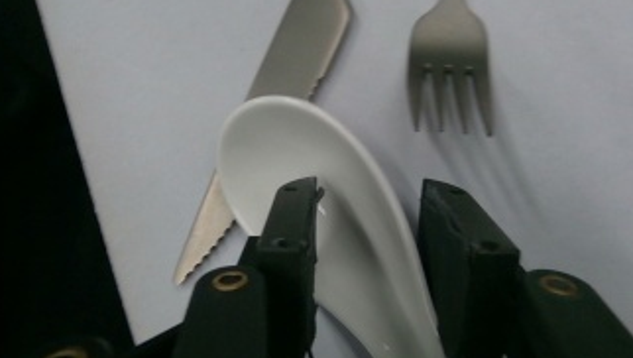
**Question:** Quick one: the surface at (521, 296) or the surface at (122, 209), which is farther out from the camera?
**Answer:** the surface at (122, 209)

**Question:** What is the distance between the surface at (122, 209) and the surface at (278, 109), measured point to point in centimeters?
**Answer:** approximately 6.0 cm

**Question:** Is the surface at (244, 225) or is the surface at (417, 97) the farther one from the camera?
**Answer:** the surface at (417, 97)

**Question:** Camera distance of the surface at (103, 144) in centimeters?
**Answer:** approximately 13.6 cm

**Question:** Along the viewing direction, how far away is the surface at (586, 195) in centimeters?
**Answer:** approximately 10.7 cm

